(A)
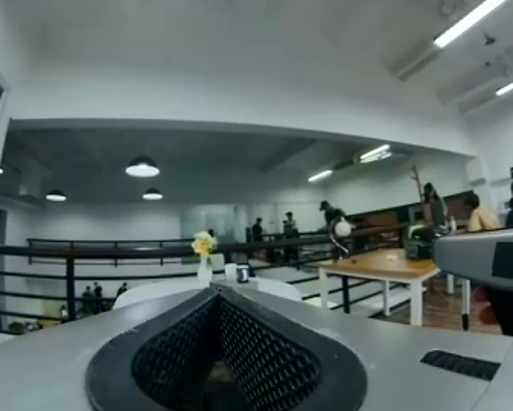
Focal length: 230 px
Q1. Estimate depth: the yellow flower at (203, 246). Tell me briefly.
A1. Roughly 150 cm.

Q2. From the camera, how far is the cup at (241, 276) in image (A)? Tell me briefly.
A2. Roughly 133 cm from the viewpoint.

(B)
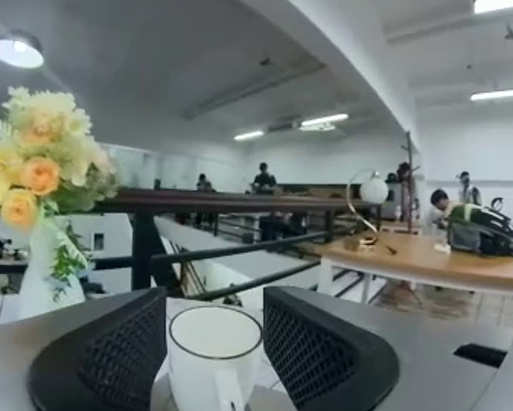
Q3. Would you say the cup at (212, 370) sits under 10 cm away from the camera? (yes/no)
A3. no

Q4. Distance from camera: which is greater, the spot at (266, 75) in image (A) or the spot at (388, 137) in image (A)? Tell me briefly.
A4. The spot at (388, 137) in image (A).

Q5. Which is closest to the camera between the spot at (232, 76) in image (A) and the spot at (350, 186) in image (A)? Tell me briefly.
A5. Looks like the spot at (232, 76) in image (A).

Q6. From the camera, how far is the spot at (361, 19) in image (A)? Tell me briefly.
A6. Around 244 cm.

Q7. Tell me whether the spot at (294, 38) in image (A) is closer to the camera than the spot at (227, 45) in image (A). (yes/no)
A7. no

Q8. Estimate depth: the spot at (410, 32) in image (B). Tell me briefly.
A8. 250 cm.

